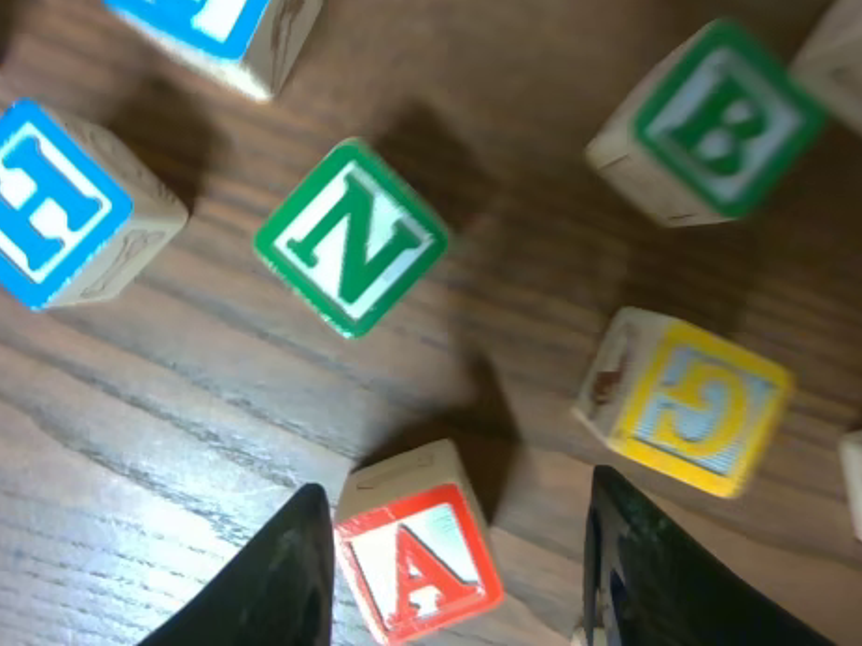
Which direction, right or left, would a robot push the block at (51, 204) to get it to the yellow cube at (681, 402)?
Right.
Moving the yellow cube at (681, 402) horizontally to reach the blue-faced cube at (230, 21): right or left?
Left.
Is the yellow cube at (681, 402) narrow enough to grasp if the fingers open to 23mm? (Y/N)
N.
